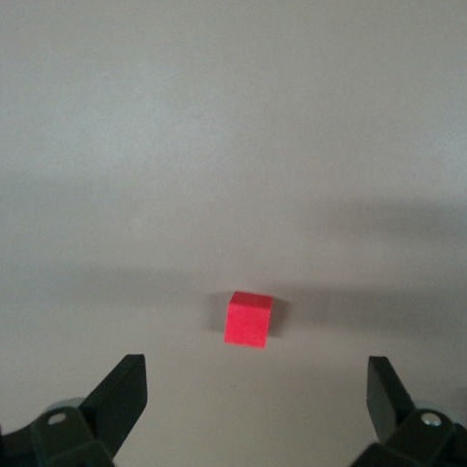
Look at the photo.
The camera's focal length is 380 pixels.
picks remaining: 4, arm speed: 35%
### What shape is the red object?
roughly a cube

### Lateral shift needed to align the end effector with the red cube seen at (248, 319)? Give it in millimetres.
17 to the left

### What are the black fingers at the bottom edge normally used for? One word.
gripping

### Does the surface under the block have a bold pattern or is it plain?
plain, no bold pattern

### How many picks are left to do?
4 picks

